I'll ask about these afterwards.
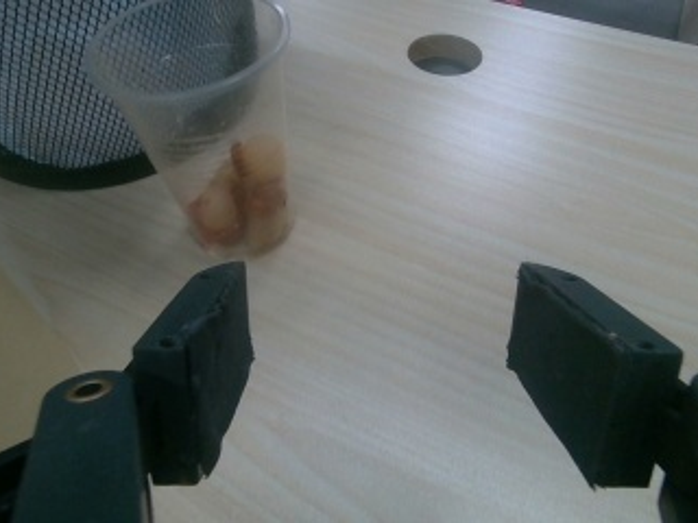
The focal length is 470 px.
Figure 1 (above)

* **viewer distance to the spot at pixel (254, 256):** 8.7 inches
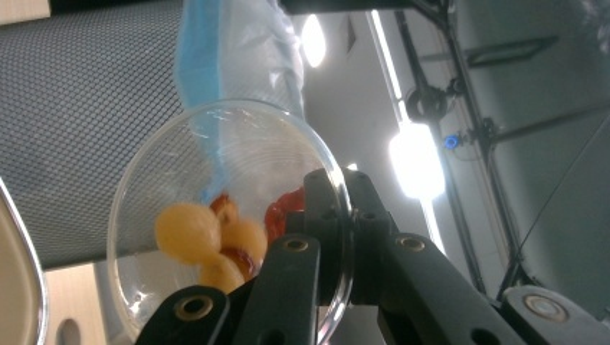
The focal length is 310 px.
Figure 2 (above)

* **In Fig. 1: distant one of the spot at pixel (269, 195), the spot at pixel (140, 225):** the spot at pixel (140, 225)
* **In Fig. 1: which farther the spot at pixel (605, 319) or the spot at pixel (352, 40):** the spot at pixel (352, 40)
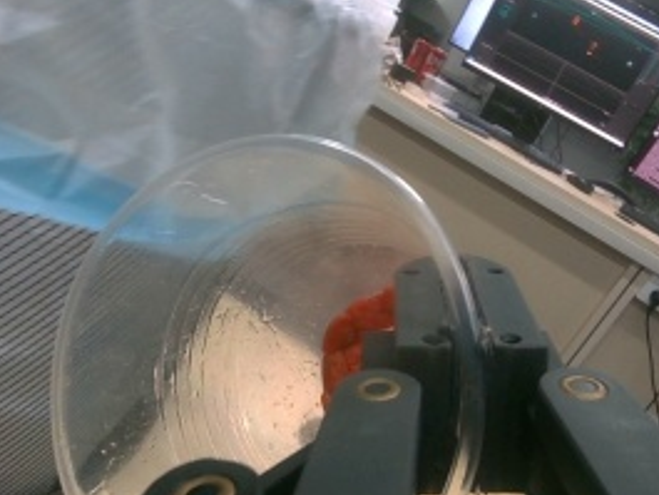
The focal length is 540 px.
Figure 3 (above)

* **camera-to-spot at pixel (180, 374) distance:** 6.5 inches
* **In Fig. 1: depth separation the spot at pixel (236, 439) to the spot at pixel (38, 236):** 2.1 inches
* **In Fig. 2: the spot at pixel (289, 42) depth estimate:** 7.9 inches
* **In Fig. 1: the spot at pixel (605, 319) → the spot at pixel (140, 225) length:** 8.5 inches
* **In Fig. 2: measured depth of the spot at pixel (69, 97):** 7.4 inches
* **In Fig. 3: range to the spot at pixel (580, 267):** 54.5 inches
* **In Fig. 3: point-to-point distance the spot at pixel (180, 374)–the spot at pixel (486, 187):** 54.7 inches
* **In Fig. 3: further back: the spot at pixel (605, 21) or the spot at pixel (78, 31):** the spot at pixel (605, 21)
